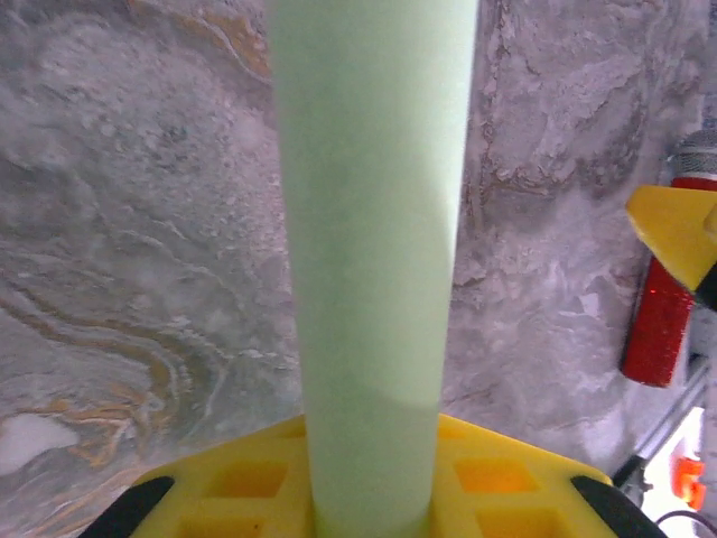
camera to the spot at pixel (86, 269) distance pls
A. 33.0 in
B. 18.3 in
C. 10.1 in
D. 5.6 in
D.
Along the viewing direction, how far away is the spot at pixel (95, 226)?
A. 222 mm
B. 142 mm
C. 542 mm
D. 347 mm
B.
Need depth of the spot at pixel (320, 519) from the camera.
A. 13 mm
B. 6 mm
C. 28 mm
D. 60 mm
D.
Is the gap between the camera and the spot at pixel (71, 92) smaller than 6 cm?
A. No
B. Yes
A.
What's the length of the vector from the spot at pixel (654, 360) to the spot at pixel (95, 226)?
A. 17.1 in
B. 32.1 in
A.
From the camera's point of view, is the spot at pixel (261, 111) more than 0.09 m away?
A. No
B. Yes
B.
